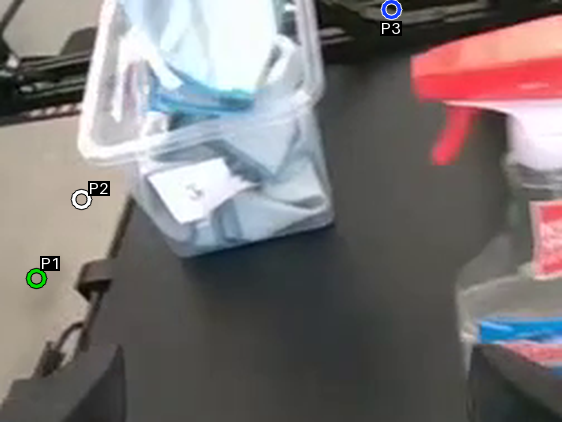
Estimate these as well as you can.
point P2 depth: 2.09 m.
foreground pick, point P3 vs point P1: Point P3.
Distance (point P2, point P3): 1.49 m.
